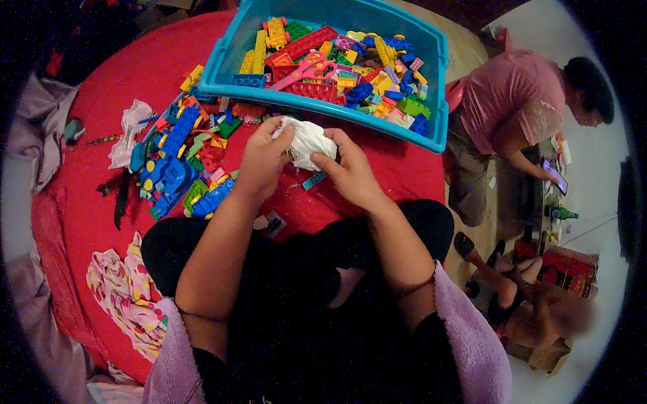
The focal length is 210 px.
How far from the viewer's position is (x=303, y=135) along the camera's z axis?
25.0cm

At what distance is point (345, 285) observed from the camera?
0.403m

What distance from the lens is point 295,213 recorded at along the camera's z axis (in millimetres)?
426

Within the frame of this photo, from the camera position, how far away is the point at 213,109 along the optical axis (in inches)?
13.37

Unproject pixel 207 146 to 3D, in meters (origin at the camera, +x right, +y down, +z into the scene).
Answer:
(-0.217, -0.126, 0.352)

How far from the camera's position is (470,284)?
1.195m

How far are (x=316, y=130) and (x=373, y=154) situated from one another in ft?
0.753

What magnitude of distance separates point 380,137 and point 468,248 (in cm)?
125.7

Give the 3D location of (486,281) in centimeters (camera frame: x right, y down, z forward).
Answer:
(127.1, 54.1, 111.6)

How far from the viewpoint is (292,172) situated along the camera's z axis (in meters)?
0.405

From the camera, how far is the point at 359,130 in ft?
1.436

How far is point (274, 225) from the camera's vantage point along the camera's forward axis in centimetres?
42.4

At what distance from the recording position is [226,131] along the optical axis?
1.176 ft

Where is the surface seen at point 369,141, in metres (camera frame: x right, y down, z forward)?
(0.114, -0.154, 0.438)
